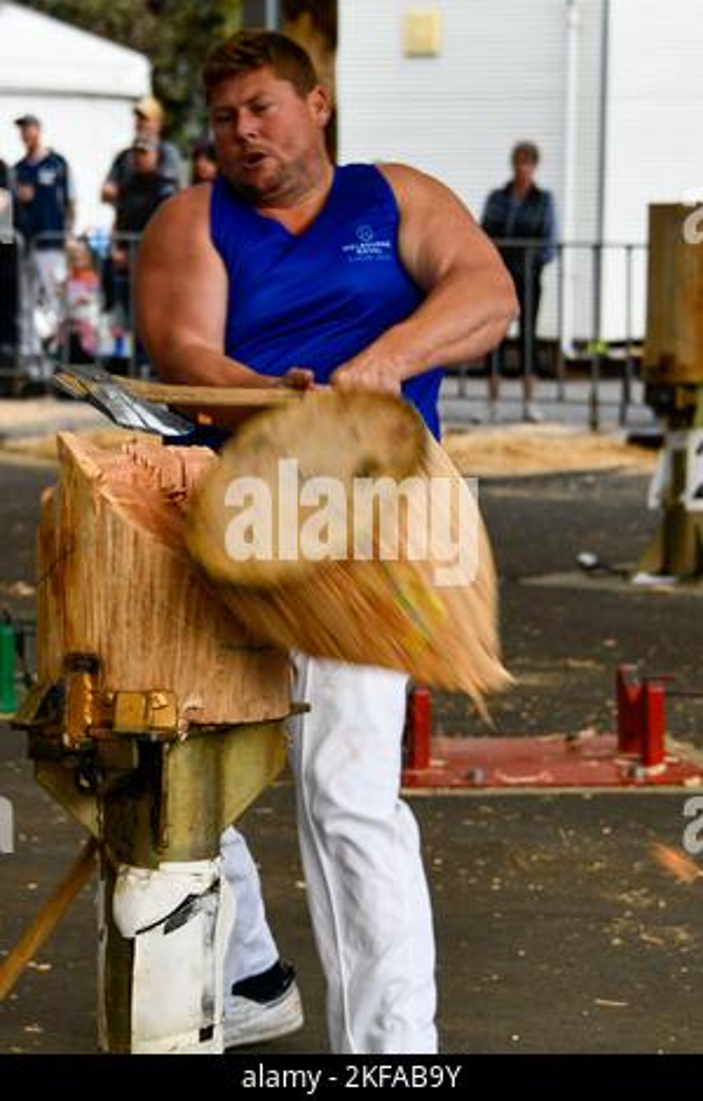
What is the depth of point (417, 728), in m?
9.28
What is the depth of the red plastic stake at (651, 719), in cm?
935.2
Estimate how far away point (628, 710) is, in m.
9.54
